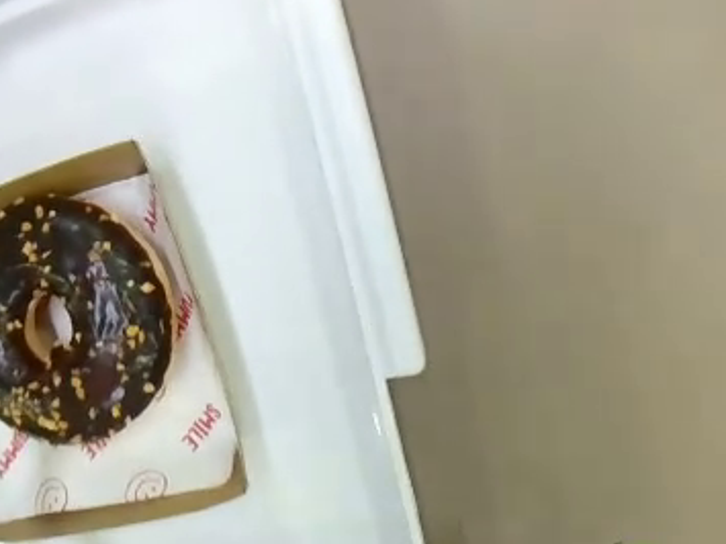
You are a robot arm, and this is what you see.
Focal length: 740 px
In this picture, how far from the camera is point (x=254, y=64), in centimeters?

The camera is 25.7 cm from point (x=254, y=64).

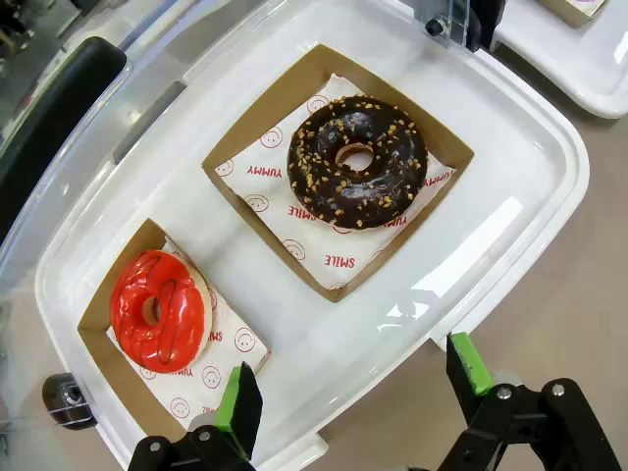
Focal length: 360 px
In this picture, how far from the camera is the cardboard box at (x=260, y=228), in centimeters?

The camera is 25.1 cm from the cardboard box at (x=260, y=228).

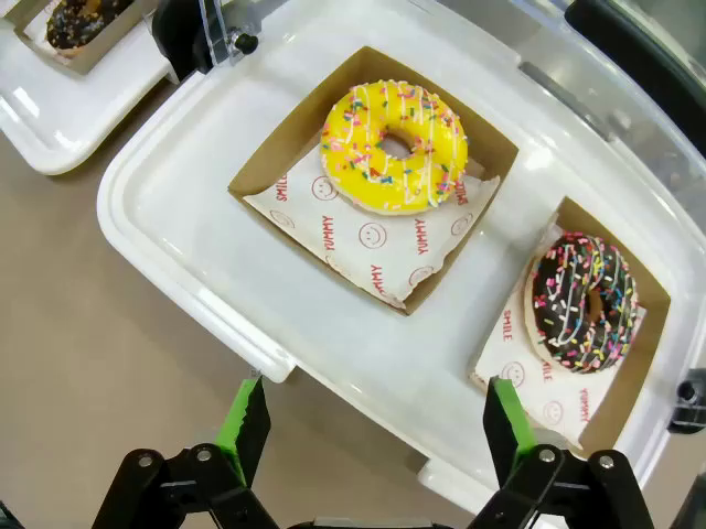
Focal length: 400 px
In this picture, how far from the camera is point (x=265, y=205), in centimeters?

The camera is 24.2 cm from point (x=265, y=205).

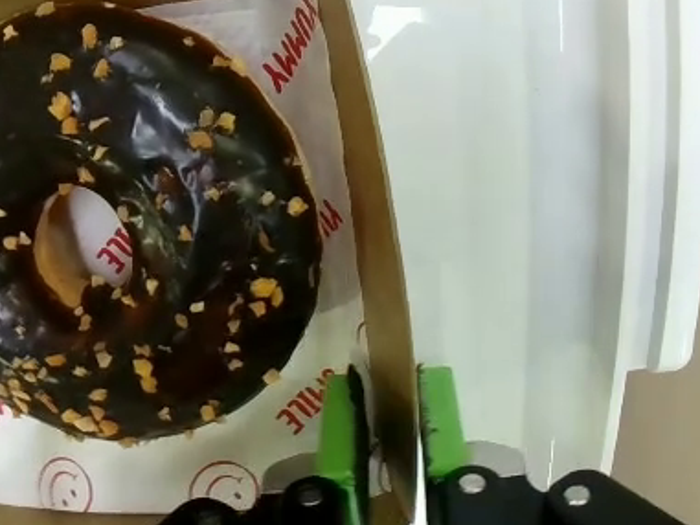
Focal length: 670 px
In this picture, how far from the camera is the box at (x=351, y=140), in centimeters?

The camera is 13.1 cm from the box at (x=351, y=140).

